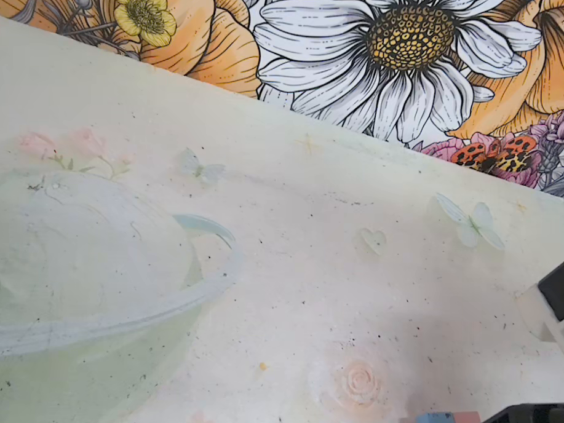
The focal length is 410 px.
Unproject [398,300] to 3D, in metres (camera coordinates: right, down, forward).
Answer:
(0.121, 0.086, 0.411)

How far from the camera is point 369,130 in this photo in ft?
1.916

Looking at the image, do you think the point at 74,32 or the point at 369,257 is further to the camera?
the point at 74,32

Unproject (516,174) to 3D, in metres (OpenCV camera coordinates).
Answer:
(0.406, -0.060, 0.677)

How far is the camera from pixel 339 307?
37.7cm

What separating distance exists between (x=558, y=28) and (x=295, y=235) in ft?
1.332

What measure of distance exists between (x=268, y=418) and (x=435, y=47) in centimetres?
42.8

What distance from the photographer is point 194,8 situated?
1.485 feet

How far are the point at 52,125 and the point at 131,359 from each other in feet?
0.676

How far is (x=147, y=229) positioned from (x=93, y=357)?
10.5cm

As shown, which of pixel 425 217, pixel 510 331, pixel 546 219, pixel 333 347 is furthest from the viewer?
pixel 546 219

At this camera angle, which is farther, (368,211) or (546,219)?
(546,219)

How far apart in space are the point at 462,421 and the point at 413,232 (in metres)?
0.219

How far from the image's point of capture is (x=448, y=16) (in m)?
0.469

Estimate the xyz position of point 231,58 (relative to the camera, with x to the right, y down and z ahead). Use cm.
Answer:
(-5.3, -16.0, 49.3)

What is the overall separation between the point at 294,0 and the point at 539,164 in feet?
1.612

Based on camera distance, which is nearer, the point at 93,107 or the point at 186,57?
the point at 93,107

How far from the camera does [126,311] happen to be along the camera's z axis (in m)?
0.307

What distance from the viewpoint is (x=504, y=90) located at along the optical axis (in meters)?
0.548

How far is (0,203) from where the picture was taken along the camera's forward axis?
1.059 ft

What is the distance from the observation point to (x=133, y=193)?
0.370 m

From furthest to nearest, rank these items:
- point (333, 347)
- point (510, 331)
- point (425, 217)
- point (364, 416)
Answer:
point (425, 217) → point (510, 331) → point (333, 347) → point (364, 416)

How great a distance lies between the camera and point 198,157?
0.422 metres
